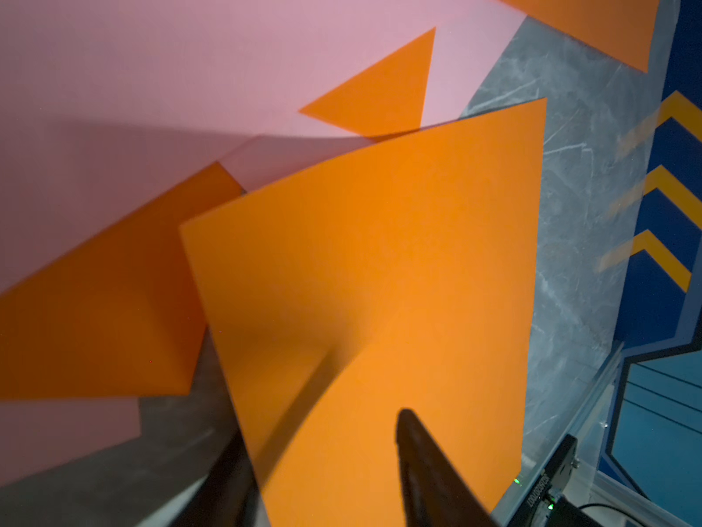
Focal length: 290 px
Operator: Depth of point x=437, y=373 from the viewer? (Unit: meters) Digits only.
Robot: 0.155
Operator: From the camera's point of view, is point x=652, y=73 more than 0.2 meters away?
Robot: yes
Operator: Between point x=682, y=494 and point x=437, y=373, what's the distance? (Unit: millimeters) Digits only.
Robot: 680
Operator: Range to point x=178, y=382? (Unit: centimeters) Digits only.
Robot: 7.8
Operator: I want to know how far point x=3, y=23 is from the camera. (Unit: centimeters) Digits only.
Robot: 4.6
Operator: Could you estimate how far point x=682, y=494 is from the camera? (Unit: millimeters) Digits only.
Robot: 519
